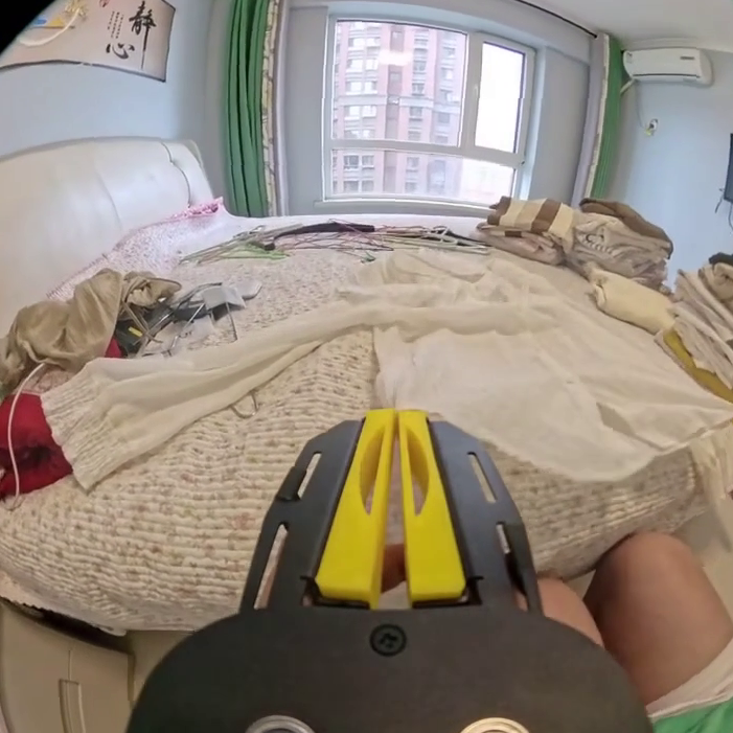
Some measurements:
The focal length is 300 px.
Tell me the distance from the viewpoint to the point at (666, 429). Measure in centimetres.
30.0 cm
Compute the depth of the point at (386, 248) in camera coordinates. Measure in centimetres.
101.0 cm
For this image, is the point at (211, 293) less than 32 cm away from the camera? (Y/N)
N
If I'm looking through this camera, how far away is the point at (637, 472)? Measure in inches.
9.8 in
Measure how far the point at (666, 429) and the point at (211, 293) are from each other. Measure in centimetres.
90.0 cm
